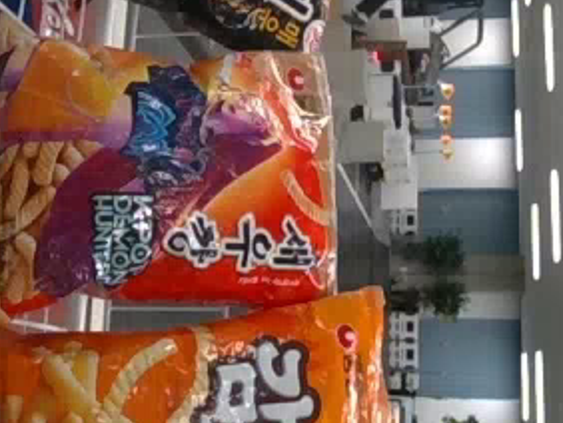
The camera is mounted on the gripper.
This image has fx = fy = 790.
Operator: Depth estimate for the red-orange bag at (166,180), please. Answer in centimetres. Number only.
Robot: 41.6
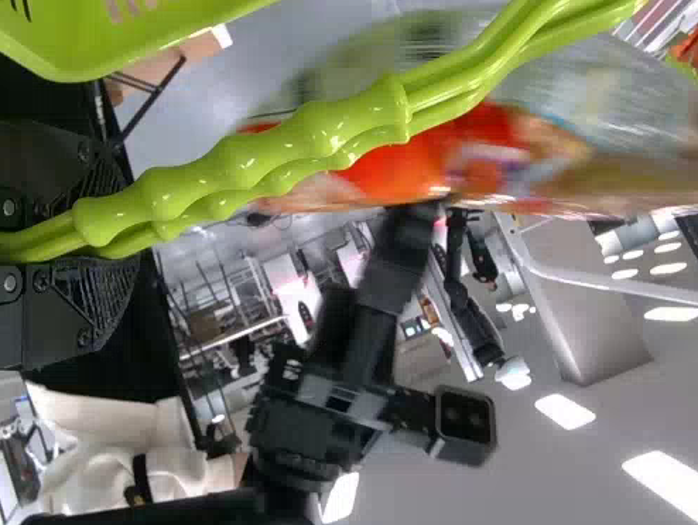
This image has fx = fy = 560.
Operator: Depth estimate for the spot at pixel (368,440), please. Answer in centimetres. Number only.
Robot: 42.6
